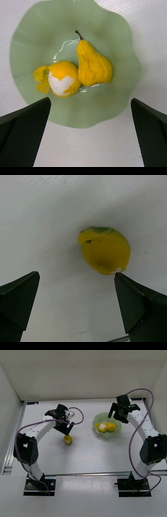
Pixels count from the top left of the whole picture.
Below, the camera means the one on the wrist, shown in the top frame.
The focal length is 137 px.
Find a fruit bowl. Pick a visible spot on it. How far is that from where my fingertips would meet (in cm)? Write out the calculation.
Where the fingertips would meet: pixel (90, 100), depth ≈ 14.9 cm
Fruit bowl: pixel (37, 34), depth ≈ 24.0 cm
Forward = object depth − fingertip depth = 24.0 − 14.9 = 9.1 cm
Right of the fingertips ≈ -9.8 cm
Down from the fingertips ≈ -10.7 cm
Straight-line distance = √(forward² + right² + down²) = √(9.1² + (-9.8)² + (-10.7)²) = 17.1 cm
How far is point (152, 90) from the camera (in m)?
0.280
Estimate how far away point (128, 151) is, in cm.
33.3
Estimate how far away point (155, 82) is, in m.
0.274
